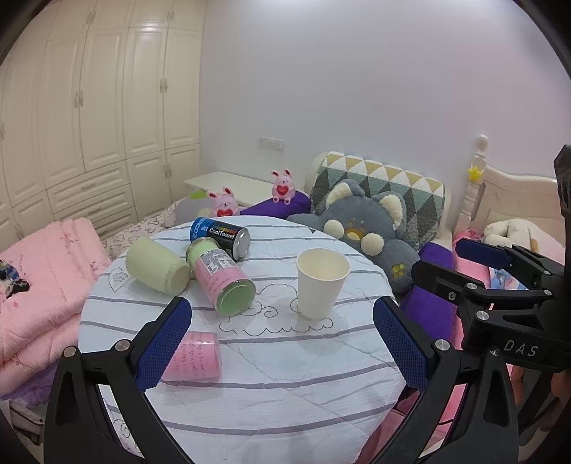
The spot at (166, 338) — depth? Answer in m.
About 0.079 m.
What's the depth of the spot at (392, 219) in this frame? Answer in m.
Approximately 0.838 m.
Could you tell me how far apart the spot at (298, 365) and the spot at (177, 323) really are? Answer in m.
Just about 0.200 m.
